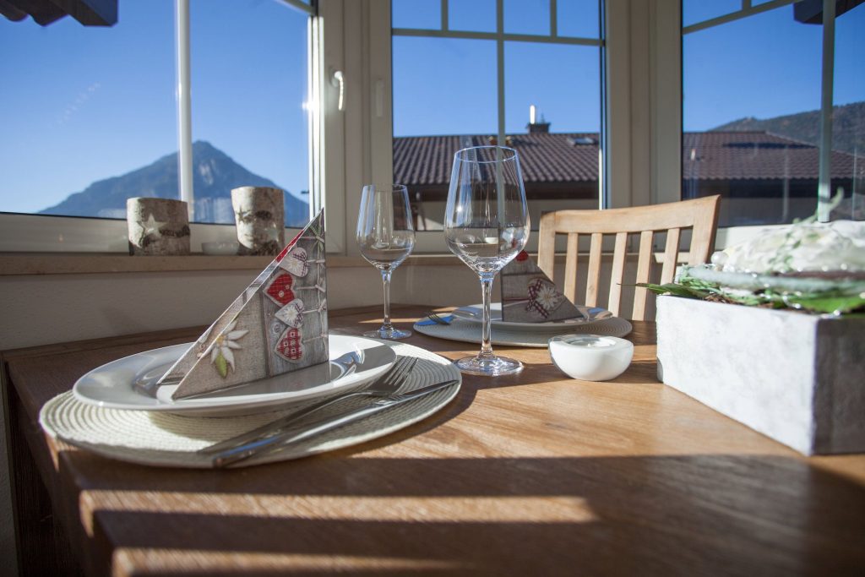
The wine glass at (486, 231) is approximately 9.5 cm in width.
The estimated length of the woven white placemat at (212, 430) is 30.9 cm.
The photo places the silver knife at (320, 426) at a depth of 42.0 cm.
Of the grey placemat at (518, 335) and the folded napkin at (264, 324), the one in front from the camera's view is the folded napkin.
